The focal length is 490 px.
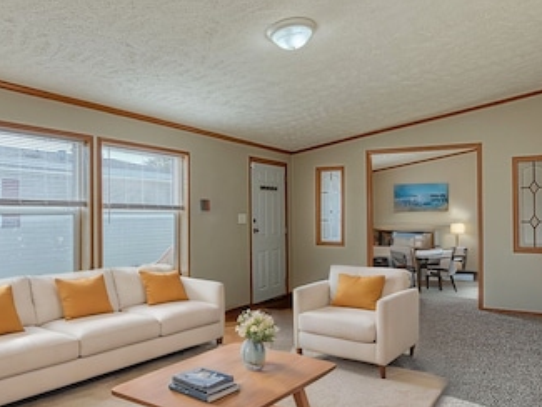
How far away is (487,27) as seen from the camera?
3869mm

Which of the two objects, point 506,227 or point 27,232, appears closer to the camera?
point 27,232

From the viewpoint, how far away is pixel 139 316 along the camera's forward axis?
13.2 feet

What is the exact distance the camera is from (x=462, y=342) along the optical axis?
4876 millimetres

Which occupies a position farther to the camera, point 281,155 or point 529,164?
point 281,155

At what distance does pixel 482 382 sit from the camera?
3.73 metres

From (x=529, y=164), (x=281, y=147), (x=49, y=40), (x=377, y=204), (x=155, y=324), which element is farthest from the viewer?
(x=377, y=204)

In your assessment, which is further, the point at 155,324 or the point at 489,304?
the point at 489,304

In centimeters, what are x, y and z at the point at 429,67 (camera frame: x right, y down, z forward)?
(148, -127, 465)

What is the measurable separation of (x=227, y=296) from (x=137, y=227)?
166cm

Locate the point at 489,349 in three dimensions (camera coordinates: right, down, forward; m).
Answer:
(2.03, 1.36, 4.63)

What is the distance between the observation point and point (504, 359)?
432 cm

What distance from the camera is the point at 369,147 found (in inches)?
282

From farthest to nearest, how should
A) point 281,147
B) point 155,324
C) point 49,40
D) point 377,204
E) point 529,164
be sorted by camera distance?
point 377,204 > point 281,147 > point 529,164 > point 155,324 > point 49,40

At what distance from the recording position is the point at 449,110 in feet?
21.4

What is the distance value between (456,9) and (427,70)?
131cm

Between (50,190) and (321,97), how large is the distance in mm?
2782

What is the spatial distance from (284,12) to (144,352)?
2771 mm

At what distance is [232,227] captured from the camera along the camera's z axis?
645 cm

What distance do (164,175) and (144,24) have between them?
2644mm

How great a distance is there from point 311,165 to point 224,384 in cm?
534

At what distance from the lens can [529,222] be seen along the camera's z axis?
627 centimetres

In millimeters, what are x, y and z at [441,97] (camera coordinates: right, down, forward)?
(1971, -1226, 5787)
